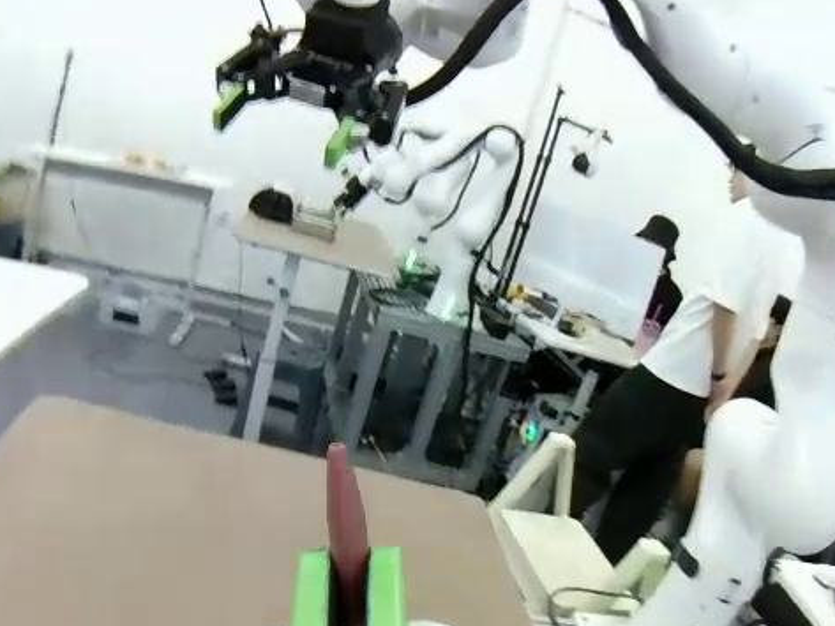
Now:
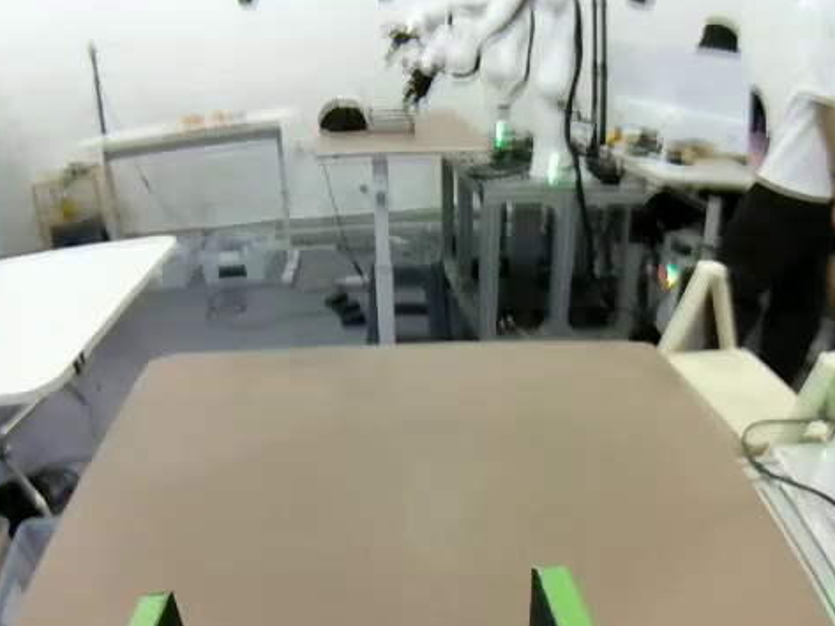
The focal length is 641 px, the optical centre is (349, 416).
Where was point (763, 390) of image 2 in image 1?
[583, 560]
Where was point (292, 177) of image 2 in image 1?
[209, 243]
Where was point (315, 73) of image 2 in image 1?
[262, 152]
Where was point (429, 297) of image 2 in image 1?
[303, 397]
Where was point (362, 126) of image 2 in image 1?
[288, 219]
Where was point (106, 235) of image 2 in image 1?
[21, 243]
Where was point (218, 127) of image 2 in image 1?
[156, 174]
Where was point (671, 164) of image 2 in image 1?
[560, 332]
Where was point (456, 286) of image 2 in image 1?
[330, 393]
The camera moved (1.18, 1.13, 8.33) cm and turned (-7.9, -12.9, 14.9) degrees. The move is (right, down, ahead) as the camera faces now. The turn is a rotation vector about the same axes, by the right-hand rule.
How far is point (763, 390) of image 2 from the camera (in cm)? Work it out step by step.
Match in image 1: (583, 560)
Lens distortion: too large to triangulate
Depth ≈ 97.7 cm
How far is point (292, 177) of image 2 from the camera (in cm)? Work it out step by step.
Match in image 1: (209, 243)
Lens distortion: too large to triangulate
Depth ≈ 377.4 cm
